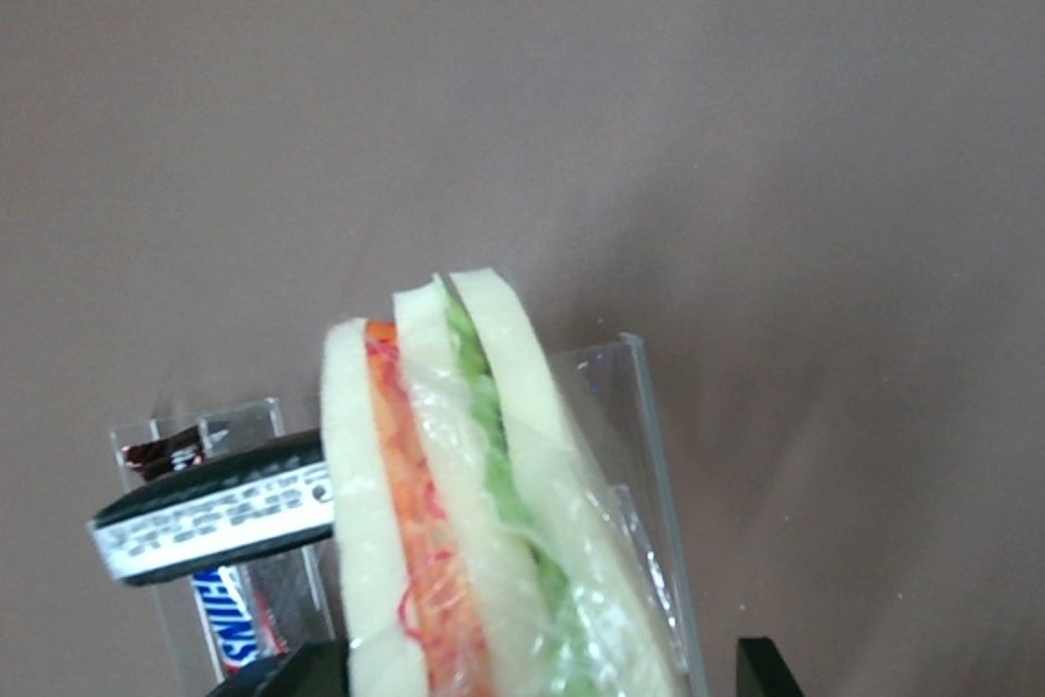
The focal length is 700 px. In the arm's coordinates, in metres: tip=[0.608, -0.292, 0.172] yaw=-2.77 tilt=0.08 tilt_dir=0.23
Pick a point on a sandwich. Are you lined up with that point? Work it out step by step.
Sandwich: at (490, 569)
Spot straight below the gripper: (544, 647)
Offset right in the picture ≈ -0.005 m
Offset up in the picture ≈ 0.030 m
Picture right, in the arm's axes = (cos(yaw), sin(yaw)) = (cos(-2.77), sin(-2.77)) = (-0.932, -0.363)
Picture up, in the arm's axes = (-sin(yaw), cos(yaw)) = (0.363, -0.932)
Move = offset right × picture right + offset up × picture up = -0.005 × (-0.932, -0.363) + 0.030 × (0.363, -0.932) = (0.016, -0.026) m
Target = tip + move = (0.608, -0.292) + (0.016, -0.026) = (0.624, -0.318) m
Distance to move = √(0.016² + (-0.026)²) = 0.031 m
Lined up (within 0.02 m)? 0.031 ≥ 0.02, so no
